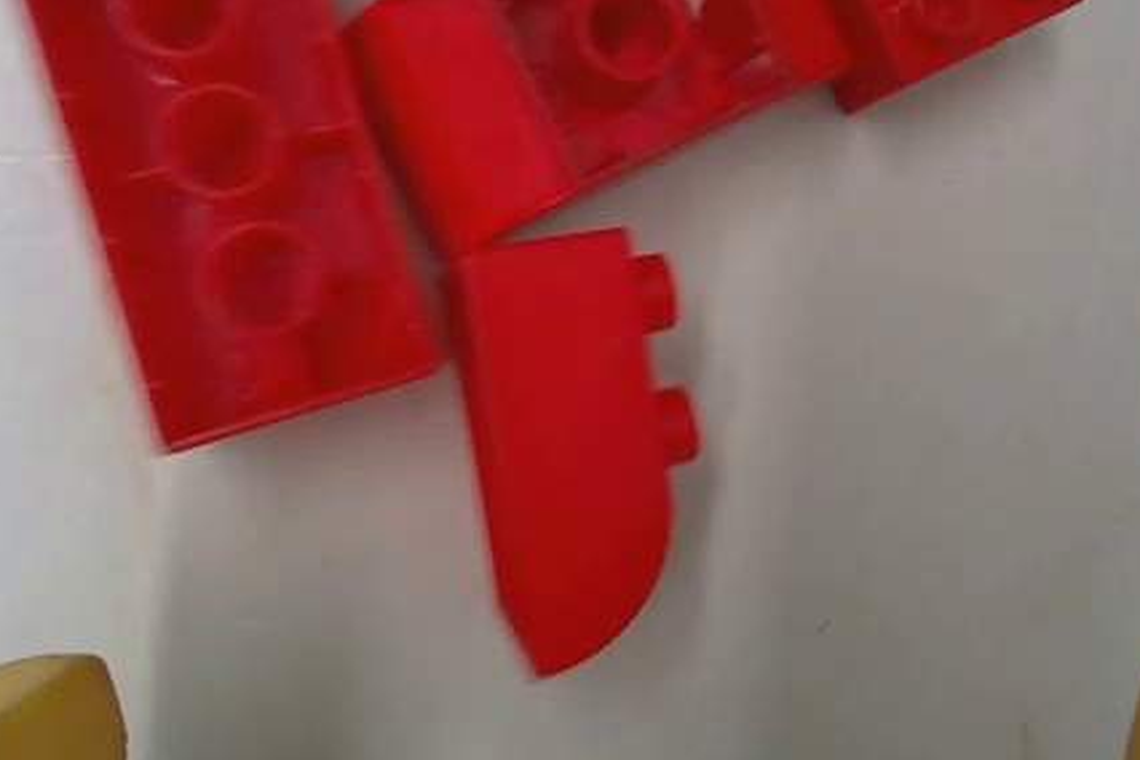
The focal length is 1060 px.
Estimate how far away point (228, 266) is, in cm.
11.5
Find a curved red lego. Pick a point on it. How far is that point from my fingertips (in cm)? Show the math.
Where the fingertips would meet: at (630, 713), depth ≈ 9.4 cm
Curved red lego: at (568, 469), depth ≈ 11.5 cm
Ahead = object depth − fingertip depth = 11.5 − 9.4 = 2.1 cm
Right of the fingertips ≈ -0.6 cm
Down from the fingertips ≈ -1.9 cm
Distance = √(ahead² + right² + down²) = √(2.1² + (-0.6)² + (-1.9)²) = 2.9 cm
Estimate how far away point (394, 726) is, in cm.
14.0
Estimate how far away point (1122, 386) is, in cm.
16.6
